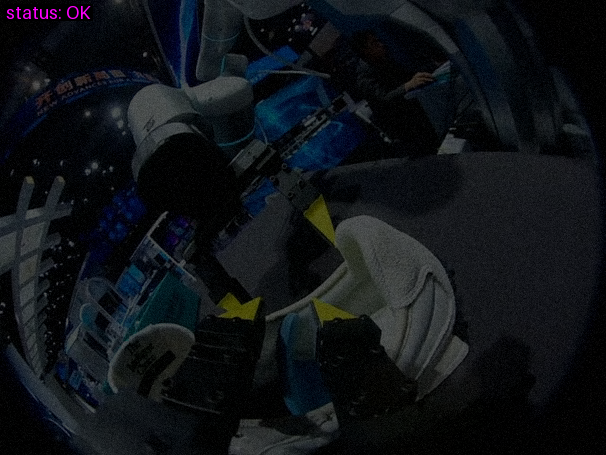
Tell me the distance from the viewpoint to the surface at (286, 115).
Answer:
2.232 meters
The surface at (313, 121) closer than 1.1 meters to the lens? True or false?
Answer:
false
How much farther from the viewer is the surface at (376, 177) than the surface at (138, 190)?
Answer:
0.256 meters
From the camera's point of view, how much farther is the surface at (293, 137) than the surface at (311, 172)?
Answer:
1.608 meters
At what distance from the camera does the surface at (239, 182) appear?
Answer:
0.163 meters
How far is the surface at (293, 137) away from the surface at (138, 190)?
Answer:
2.484 meters
